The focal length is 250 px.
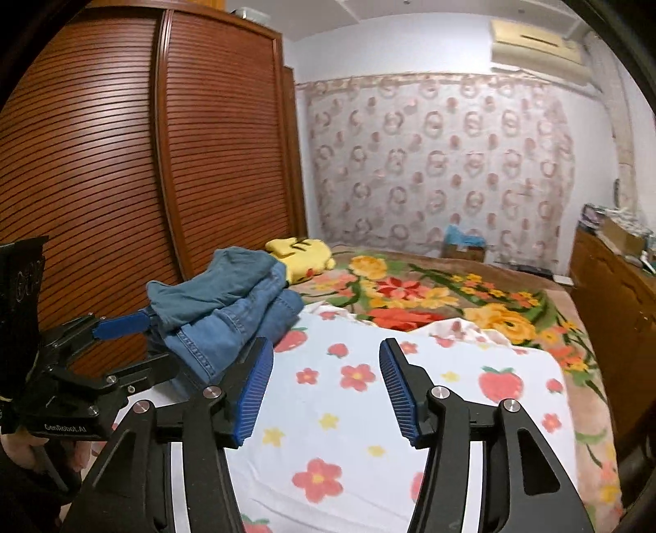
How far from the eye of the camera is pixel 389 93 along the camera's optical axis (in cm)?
165.3

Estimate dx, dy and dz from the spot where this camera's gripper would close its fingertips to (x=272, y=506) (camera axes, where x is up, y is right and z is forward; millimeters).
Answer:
(-218, -57, 90)

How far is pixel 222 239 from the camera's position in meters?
1.044

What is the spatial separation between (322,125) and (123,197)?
1.888m

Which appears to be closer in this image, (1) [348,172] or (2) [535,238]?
(2) [535,238]

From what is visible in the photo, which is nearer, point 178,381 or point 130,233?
point 178,381

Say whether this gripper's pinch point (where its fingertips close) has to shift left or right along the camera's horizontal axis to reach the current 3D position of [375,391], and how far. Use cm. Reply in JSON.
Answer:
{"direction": "right", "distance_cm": 8.0}

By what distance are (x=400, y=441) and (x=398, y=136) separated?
2.106 meters

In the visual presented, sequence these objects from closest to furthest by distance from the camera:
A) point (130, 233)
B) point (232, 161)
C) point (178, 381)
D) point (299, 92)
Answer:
point (178, 381)
point (130, 233)
point (232, 161)
point (299, 92)

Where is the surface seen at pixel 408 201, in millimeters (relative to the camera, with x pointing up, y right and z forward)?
(675, 709, 2024)

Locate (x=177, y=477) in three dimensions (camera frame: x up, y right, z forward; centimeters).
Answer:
(-24.7, -18.4, 23.3)

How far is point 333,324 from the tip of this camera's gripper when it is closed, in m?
0.411

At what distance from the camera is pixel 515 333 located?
2.632 ft

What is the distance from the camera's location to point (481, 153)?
1559mm

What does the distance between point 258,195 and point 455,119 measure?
5.187 feet

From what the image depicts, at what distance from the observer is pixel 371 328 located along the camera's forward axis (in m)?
0.515

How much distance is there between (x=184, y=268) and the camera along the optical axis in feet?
2.966

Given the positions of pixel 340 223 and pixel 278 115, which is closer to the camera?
pixel 278 115

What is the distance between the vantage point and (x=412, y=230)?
2.112 meters

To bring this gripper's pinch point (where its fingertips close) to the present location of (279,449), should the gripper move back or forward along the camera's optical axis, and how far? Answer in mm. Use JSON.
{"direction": "forward", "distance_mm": 165}

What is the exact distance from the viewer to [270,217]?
1.297 meters

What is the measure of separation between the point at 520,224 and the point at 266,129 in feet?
6.179

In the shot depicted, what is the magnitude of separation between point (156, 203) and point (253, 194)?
0.488 meters

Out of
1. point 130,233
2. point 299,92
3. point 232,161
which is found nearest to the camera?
point 130,233

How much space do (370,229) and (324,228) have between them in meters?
0.475

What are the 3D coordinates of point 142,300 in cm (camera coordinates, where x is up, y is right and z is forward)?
(-6.0, -62.9, 77.5)

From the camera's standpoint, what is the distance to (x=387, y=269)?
4.518ft
